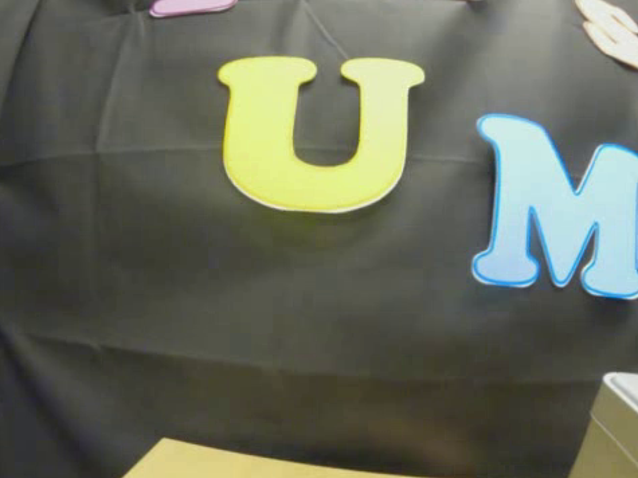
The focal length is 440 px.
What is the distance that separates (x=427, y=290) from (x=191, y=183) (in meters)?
0.47

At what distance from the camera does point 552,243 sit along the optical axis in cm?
70.4

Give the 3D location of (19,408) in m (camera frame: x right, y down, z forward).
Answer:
(-0.680, 0.402, 0.726)

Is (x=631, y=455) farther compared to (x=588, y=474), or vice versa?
(x=588, y=474)

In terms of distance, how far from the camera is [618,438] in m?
0.35

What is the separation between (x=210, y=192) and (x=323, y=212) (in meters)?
0.20

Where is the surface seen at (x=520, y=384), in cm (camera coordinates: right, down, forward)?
(38.4, 28.4, 69.6)

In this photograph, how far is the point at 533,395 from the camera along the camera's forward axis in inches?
27.33

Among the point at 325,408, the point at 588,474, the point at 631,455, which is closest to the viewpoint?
the point at 631,455

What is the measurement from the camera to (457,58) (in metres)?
0.75

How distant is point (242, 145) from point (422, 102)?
13.30 inches

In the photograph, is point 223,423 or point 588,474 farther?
point 223,423

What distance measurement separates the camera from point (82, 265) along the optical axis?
0.74 metres

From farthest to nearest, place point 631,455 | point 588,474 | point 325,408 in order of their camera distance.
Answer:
point 325,408 → point 588,474 → point 631,455

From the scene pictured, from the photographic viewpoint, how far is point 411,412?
0.70 meters

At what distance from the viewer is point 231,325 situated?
0.72 m

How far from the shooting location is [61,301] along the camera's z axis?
0.74 m

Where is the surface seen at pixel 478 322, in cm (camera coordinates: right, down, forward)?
(28.4, 15.5, 70.7)

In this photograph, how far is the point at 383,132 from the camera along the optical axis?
743 millimetres

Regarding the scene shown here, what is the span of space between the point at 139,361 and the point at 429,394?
21.47 inches

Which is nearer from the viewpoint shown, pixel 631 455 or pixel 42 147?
pixel 631 455

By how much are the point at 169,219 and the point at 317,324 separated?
0.34 metres

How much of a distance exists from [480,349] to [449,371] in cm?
7.1
